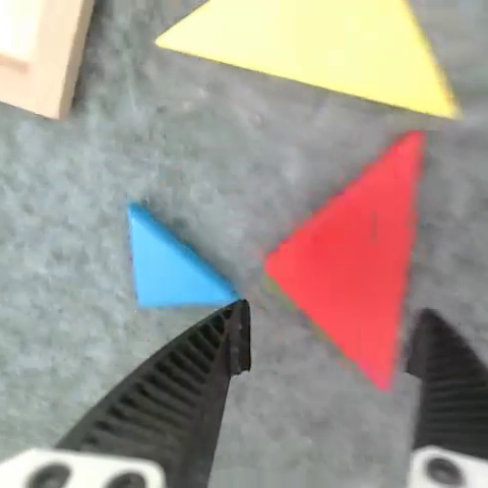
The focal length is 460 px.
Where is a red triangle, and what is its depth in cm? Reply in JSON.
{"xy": [342, 266], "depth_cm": 16.2}
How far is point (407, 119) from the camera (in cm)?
15.1
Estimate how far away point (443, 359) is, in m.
0.10
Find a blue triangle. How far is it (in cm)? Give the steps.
Position in the image: (172, 275)
Edge pixels: (139, 303), (187, 246)
Size in the image = sqrt((187 - 139)**2 + (303 - 246)**2) = 75 px
Real size ~ 2.5 cm
Depth = focal length * real size / size in the image = 460 * 2.5 / 75 = 15.3 cm
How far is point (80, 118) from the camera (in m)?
0.15
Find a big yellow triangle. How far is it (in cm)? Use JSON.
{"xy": [362, 48], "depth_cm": 14.1}
